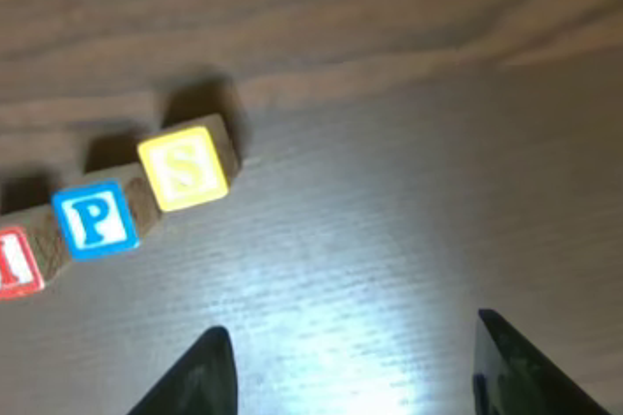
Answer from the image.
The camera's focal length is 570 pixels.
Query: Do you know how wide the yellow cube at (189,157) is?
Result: about 37mm
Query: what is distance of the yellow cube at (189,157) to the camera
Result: about 231mm
